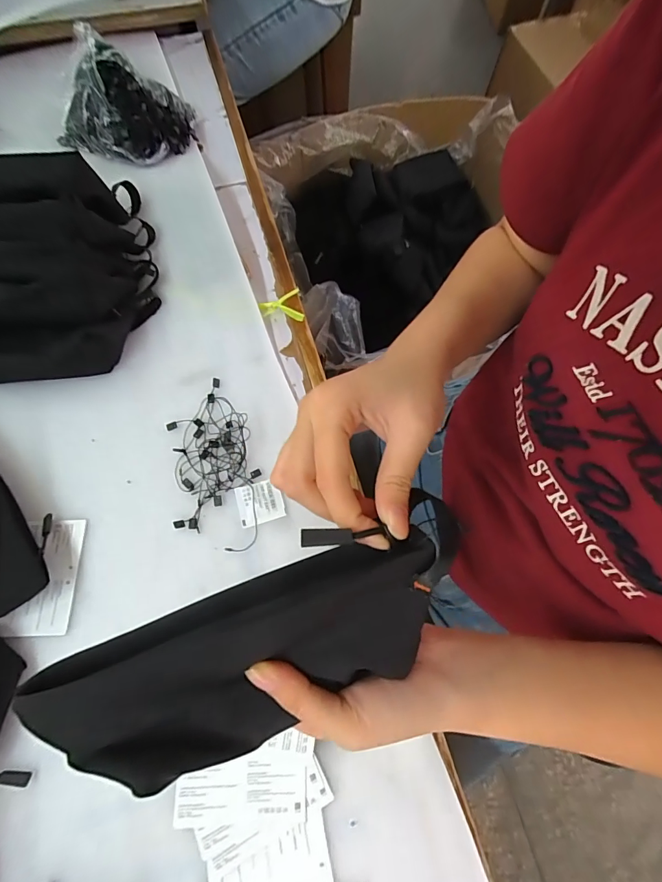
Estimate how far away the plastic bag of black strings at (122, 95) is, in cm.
51.8
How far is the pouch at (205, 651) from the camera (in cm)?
19.7
